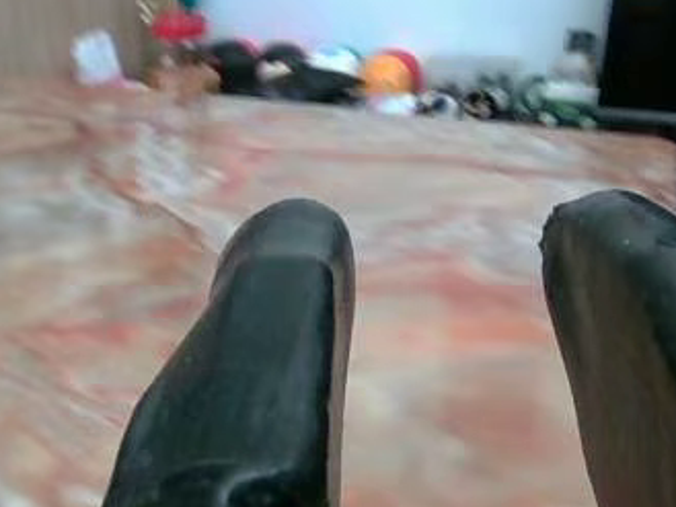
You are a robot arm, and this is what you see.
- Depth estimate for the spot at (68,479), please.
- about 14.7 inches
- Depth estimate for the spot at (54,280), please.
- about 21.8 inches
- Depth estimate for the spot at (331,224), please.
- about 3.4 inches
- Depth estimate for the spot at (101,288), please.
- about 21.3 inches
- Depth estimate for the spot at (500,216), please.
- about 25.7 inches
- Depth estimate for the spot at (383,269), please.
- about 22.2 inches
